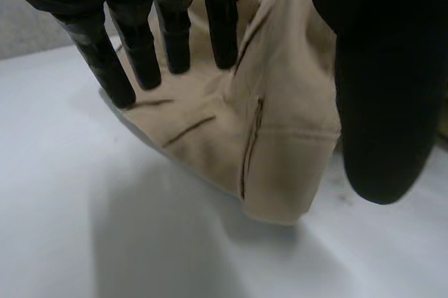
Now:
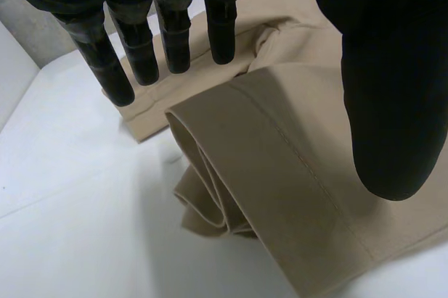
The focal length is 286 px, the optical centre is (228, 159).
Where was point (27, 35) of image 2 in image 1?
out of view
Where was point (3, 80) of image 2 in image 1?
out of view
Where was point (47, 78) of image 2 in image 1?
out of view
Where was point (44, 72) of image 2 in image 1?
out of view
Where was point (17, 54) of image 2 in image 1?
out of view
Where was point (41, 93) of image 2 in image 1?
out of view
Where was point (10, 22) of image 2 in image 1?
out of view
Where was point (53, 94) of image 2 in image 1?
out of view
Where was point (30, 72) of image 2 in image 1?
out of view
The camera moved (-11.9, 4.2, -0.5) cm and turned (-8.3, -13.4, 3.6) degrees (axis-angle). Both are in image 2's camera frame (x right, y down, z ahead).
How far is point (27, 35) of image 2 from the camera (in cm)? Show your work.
Match in image 1: out of view, so can't triangulate
Depth ~ 62.7 cm
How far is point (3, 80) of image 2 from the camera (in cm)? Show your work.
Match in image 1: out of view, so can't triangulate
Depth ~ 50.5 cm
